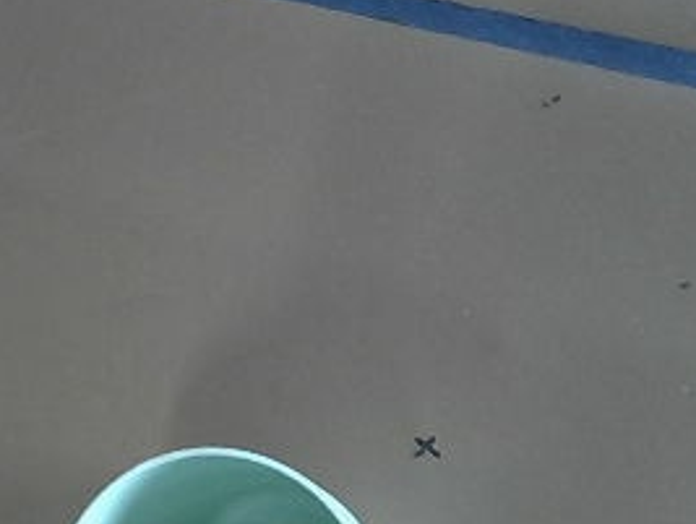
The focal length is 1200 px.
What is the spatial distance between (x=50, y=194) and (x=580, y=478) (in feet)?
0.596

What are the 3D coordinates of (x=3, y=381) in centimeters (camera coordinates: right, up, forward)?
(-10.7, -3.7, 36.8)

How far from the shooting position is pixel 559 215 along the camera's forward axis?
351 millimetres

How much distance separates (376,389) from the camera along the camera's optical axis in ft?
1.149

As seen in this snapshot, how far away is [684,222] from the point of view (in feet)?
1.132

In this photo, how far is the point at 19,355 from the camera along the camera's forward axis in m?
0.369

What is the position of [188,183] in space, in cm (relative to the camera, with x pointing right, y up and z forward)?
(-4.9, 2.4, 36.9)

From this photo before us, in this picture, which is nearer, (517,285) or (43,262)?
(517,285)

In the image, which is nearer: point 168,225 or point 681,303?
point 681,303

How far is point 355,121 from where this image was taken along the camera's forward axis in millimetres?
364

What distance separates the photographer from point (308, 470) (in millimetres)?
349

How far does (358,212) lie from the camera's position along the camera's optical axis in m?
0.360

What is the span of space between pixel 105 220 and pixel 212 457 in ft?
0.409

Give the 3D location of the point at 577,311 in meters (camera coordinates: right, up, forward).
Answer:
(0.065, -0.014, 0.345)

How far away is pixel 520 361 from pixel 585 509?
45 millimetres

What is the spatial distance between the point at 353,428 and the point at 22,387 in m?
0.105

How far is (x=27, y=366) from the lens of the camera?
368 millimetres

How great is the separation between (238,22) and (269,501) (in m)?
0.147

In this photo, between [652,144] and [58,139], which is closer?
[652,144]

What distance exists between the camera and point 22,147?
380mm

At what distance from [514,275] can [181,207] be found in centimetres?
10.3
